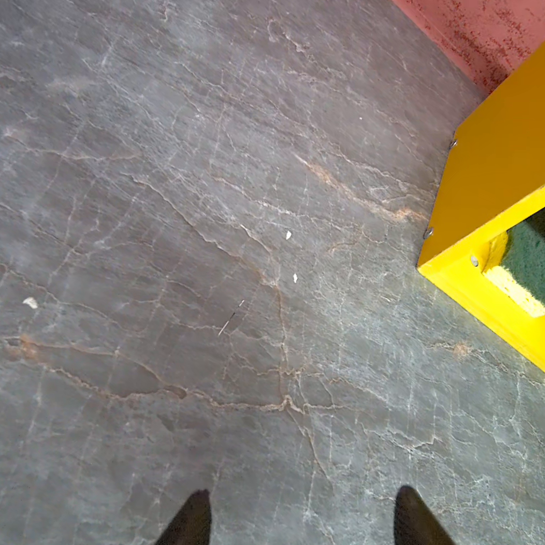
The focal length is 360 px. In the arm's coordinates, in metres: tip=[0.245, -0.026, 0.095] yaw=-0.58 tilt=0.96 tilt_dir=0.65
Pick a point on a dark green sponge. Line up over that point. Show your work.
Dark green sponge: at (535, 260)
Where the gripper would land: (212, 494)
Offset right in the picture ≈ 0.247 m
Offset up in the picture ≈ 0.161 m
Picture right, in the arm's axes = (cos(yaw), sin(yaw)) = (cos(-0.58), sin(-0.58)) = (0.836, -0.548)
Picture up, in the arm's axes = (-sin(yaw), cos(yaw)) = (0.548, 0.836)
Move = offset right · picture right + offset up · picture up = 0.247 · (0.836, -0.548) + 0.161 · (0.548, 0.836) = (0.295, -0.001) m
Goal = tip + move = (0.245, -0.026) + (0.295, -0.001) = (0.540, -0.027) m
Length of the move = √(0.295² + (-0.001)²) = 0.295 m
Lined up already (within 0.02 m)? 0.295 ≥ 0.02, so no
